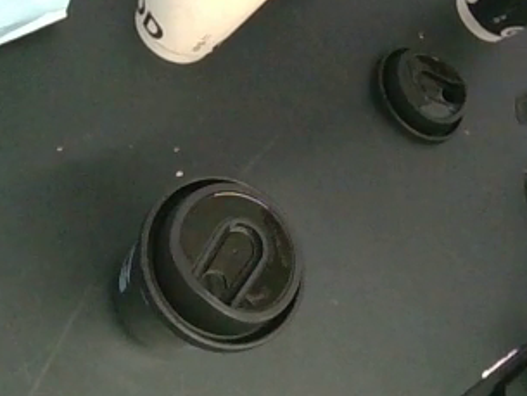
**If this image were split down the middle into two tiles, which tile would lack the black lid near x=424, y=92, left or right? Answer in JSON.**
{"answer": "left"}

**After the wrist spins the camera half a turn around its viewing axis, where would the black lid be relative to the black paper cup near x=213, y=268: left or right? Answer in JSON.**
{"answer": "left"}

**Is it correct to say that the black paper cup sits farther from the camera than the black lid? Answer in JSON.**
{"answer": "no"}

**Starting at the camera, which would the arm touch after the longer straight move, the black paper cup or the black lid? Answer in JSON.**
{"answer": "the black lid"}

